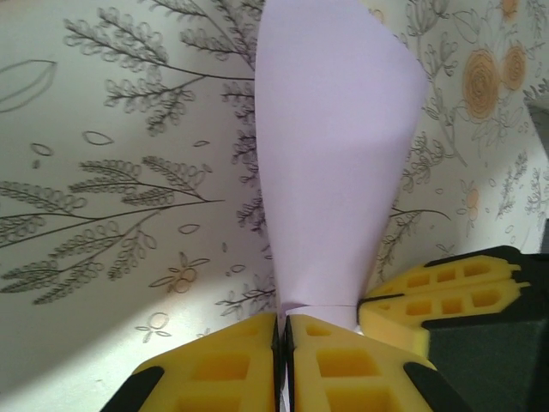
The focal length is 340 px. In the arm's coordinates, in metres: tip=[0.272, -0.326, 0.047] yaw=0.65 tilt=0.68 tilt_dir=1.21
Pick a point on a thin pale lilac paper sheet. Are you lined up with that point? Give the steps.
Thin pale lilac paper sheet: pixel (336, 77)
Spot straight below the gripper: (234, 295)
Gap right in the image: about 0.044 m
Gap up in the image: about 0.080 m
Image right, in the arm's axes = (cos(yaw), sin(yaw)) = (cos(0.65), sin(0.65)) = (0.796, 0.605)
Image up, in the arm's axes = (-sin(yaw), cos(yaw)) = (-0.605, 0.796)
Move = gap right * image right + gap up * image up = 0.044 * (0.796, 0.605) + 0.080 * (-0.605, 0.796) = (-0.013, 0.090) m
New position = tip + move = (0.272, -0.326) + (-0.013, 0.090) = (0.259, -0.236) m
Distance to move = sqrt((-0.013)^2 + 0.090^2) = 0.091 m
Lined up (within 0.02 m)? 0.091 >= 0.02, so no
